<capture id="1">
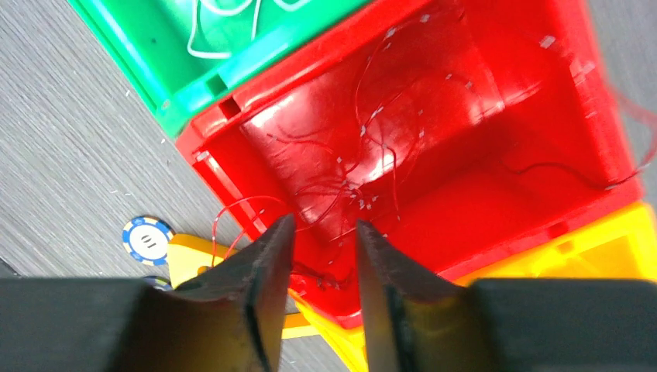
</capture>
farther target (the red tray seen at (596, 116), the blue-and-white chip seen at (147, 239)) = blue-and-white chip
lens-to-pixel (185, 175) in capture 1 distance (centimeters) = 22.5
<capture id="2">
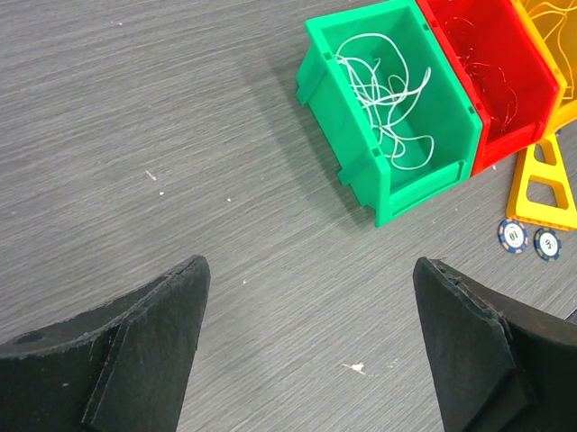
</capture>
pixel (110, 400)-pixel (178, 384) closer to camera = pixel (110, 400)
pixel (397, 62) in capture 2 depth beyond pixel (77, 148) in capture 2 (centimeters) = 6.0
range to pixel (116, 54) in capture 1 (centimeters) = 16.6
